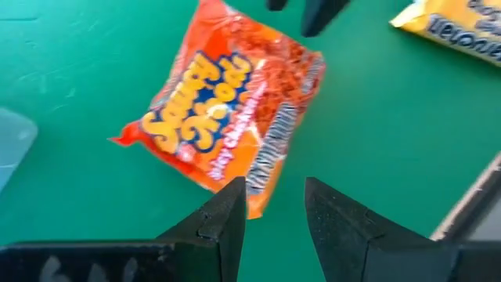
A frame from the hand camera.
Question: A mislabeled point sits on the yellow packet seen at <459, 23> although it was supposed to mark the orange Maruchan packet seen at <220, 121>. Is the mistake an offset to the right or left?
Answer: right

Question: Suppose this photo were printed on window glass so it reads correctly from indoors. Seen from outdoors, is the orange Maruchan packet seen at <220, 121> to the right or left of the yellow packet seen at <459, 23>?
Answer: right

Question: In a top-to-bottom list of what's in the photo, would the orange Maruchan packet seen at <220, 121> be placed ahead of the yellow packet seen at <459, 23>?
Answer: no

